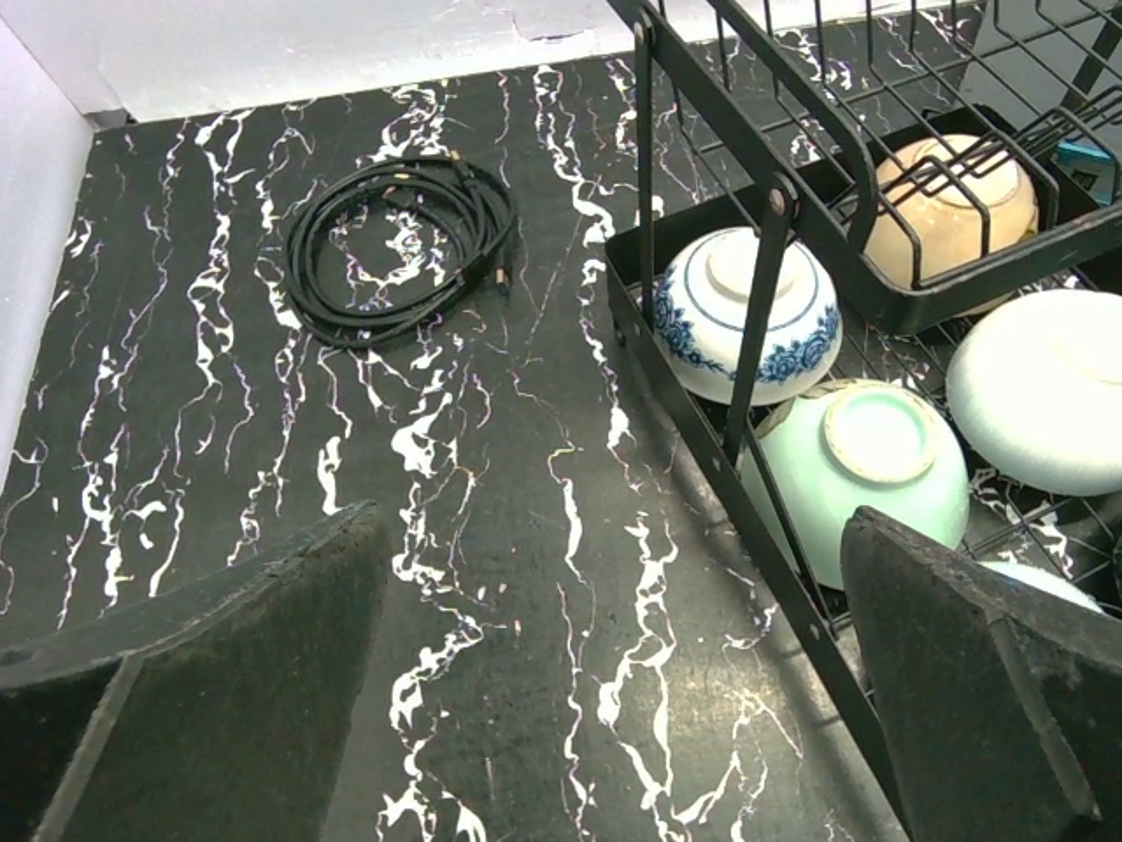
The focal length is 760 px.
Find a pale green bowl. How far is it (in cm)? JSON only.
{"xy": [859, 446], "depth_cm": 35.6}
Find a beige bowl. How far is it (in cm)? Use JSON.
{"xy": [942, 214], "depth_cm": 42.5}
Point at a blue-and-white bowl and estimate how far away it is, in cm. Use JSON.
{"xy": [703, 288], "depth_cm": 42.1}
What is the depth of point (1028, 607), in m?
0.092
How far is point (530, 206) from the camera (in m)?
0.560
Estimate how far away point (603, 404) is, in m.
0.474
